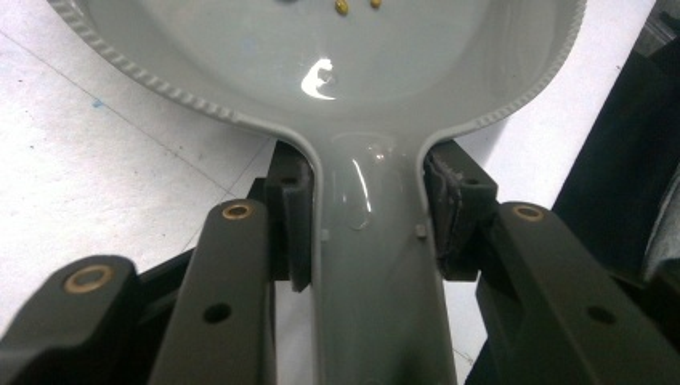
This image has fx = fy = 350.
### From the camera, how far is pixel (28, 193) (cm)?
10.4

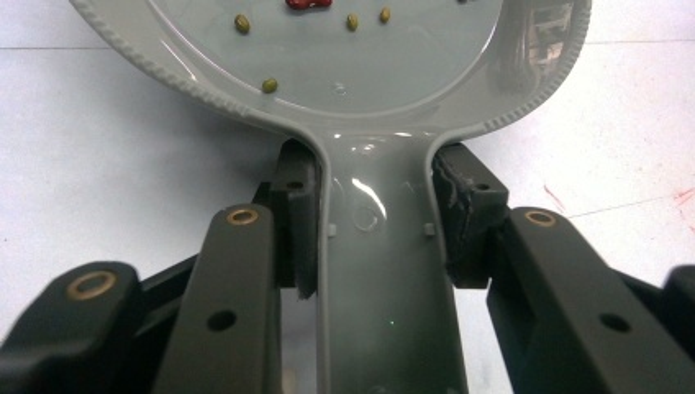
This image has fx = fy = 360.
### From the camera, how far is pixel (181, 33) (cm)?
10.5

